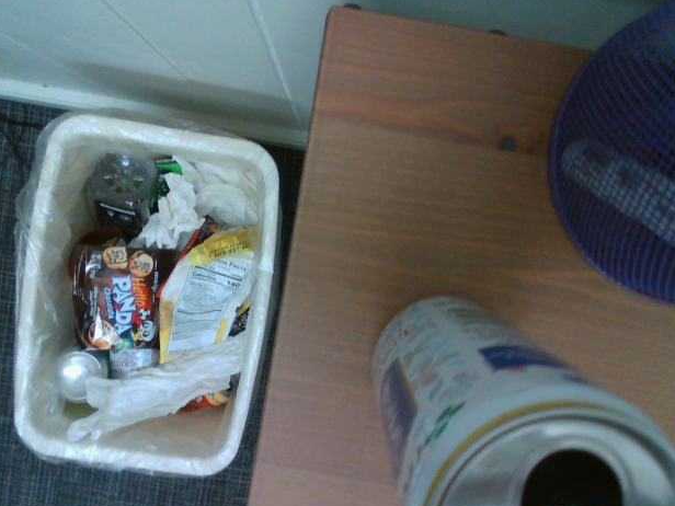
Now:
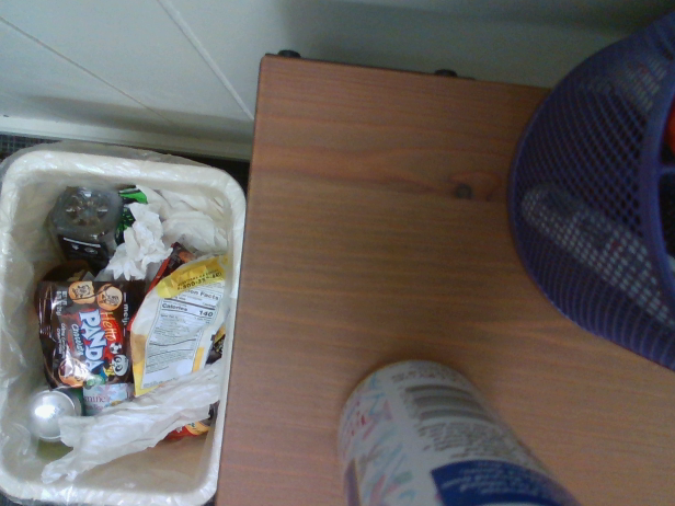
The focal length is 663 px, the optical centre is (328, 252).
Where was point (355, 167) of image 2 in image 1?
[408, 115]
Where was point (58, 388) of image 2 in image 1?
[87, 349]
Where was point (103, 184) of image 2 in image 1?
[141, 153]
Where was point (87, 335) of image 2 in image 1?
[118, 299]
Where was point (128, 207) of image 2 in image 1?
[164, 177]
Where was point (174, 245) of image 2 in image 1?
[206, 217]
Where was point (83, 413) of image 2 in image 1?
[109, 376]
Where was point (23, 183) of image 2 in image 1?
[67, 145]
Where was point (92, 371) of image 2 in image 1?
[121, 335]
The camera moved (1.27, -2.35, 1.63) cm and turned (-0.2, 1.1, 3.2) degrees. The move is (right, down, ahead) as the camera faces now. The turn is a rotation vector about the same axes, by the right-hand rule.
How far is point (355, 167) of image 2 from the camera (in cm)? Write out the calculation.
Same point in image 1: (408, 115)
Lens distortion: small
With the camera's turn undone = (408, 115) rotated by (0.2, -1.1, -3.2) degrees = (387, 109)
Shift in y = 109 - 167 = -58 px
Pixels from centre = 109 - 252 = -143 px
Depth = (focal length × move down - pixels from centre × move ahead) / shift = (663 × (-2.35) - (-143) × 1.63) / (-58) = (-1558.05 - (-233.09)) / (-58) = -1324.96 / (-58) = 22.8 cm
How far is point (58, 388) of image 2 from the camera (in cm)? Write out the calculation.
Same point in image 1: (87, 349)
Lens distortion: small
With the camera's turn undone = (87, 349) rotated by (0.2, -1.1, -3.2) degrees = (78, 361)
Shift in y = 361 - 388 = -27 px
Pixels from centre = 361 - 252 = 109 px
Depth = (focal length × move down - pixels from centre × move ahead) / shift = (663 × (-2.35) - 109 × 1.63) / (-27) = (-1558.05 - 177.67) / (-27) = -1735.72 / (-27) = 64.3 cm
